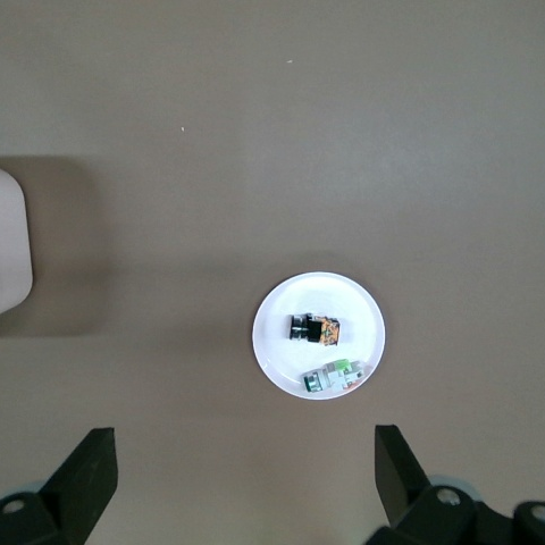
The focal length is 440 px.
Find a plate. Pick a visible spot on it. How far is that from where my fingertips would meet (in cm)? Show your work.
Where the fingertips would meet: at (244, 434), depth ≈ 16.4 cm
Plate: at (328, 294), depth ≈ 61.6 cm
Ahead = object depth - fingertip depth = 61.6 - 16.4 = 45.2 cm
Right of the fingertips ≈ 8.8 cm
Down from the fingertips ≈ -3.1 cm
Straight-line distance = √(ahead² + right² + down²) = √(45.2² + 8.8² + (-3.1)²) = 46.2 cm
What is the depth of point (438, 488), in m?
0.108
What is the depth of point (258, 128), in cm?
58.8
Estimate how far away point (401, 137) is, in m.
0.584
